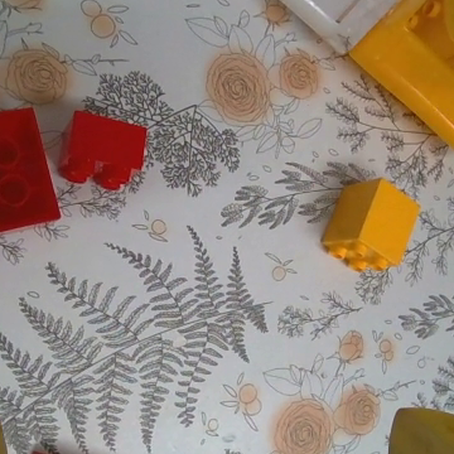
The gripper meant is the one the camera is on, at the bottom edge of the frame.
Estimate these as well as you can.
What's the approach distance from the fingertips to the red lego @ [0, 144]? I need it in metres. approx. 0.128 metres
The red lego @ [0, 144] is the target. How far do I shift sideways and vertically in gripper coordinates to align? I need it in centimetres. left 7.8 centimetres; up 2.5 centimetres
